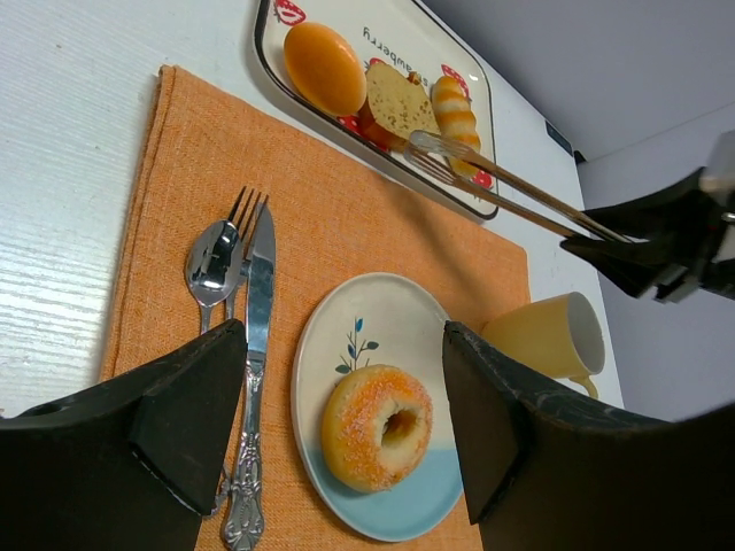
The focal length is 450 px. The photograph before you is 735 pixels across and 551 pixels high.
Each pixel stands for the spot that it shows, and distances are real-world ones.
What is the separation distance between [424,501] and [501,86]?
0.64 metres

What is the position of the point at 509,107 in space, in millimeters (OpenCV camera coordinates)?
(245, -281, 729)

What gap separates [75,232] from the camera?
24.8 cm

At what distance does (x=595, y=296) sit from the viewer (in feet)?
2.53

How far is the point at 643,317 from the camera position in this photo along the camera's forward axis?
2.591 feet

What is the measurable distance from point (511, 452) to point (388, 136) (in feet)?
1.32

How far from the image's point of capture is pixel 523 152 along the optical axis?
0.72m

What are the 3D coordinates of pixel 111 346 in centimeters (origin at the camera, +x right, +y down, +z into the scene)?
(-13.0, 3.5, 23.7)

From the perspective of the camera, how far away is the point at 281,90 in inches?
14.45

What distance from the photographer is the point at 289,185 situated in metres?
0.35

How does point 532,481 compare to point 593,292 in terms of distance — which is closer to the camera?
point 532,481

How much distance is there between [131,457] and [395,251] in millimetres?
357

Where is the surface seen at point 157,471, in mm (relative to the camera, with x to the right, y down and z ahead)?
(-38, 36, 85)

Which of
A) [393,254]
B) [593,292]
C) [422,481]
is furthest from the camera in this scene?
[593,292]

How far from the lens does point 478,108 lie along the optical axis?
24.79 inches

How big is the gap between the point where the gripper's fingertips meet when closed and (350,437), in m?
0.16

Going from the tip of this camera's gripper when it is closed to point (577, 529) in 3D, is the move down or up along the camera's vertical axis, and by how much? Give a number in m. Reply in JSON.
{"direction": "down", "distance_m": 0.019}

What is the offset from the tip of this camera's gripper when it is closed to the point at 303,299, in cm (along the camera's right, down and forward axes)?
(-3.5, -0.3, 18.5)

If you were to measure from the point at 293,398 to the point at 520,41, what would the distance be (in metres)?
0.68

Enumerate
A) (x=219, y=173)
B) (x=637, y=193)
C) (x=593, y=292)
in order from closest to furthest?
(x=219, y=173) < (x=593, y=292) < (x=637, y=193)

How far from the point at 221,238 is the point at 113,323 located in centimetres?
7.7

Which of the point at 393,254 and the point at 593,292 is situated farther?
the point at 593,292

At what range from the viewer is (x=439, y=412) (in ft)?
1.31

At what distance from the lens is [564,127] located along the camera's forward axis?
865 mm

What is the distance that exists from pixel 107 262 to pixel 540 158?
2.321ft

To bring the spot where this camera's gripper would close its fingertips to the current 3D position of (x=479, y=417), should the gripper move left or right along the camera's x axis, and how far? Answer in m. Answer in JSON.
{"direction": "right", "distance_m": 0.033}

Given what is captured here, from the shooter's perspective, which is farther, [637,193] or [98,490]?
[637,193]
